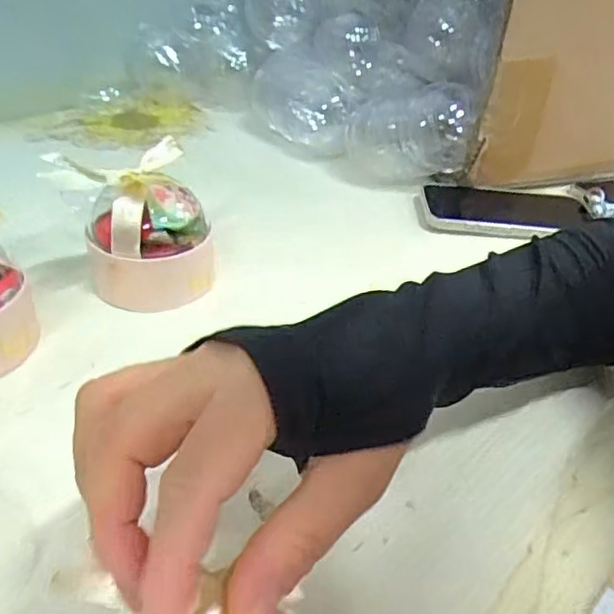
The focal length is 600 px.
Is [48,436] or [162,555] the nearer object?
[162,555]

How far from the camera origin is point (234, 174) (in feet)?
2.004

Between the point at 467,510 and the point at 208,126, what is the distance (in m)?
0.549

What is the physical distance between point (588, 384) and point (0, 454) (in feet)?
1.089

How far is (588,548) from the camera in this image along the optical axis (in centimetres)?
27.7

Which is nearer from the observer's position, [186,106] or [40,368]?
[40,368]

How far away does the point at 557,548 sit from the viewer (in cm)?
27.7

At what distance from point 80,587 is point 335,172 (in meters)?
0.491

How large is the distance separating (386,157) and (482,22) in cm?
19.9

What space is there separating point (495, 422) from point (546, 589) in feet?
0.318

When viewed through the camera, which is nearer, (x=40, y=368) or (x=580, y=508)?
(x=580, y=508)

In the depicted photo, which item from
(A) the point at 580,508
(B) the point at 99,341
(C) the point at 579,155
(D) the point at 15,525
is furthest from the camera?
(C) the point at 579,155

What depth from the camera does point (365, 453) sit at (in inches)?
7.14

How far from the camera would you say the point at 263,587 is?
161mm

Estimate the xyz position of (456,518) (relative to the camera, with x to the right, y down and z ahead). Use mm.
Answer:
(71, 100, 284)

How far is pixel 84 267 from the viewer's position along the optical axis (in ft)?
1.415

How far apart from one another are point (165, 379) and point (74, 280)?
0.271 metres

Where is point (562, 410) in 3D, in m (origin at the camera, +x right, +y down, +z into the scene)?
(0.148, 0.060, 0.350)

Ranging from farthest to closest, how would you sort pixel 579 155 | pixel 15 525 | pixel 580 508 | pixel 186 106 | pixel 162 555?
pixel 186 106, pixel 579 155, pixel 580 508, pixel 15 525, pixel 162 555

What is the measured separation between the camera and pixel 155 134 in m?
0.660

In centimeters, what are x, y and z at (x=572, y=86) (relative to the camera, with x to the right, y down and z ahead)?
(23.0, -19.1, 52.0)

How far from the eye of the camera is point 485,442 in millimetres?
326

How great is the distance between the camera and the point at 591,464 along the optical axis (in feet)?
1.048
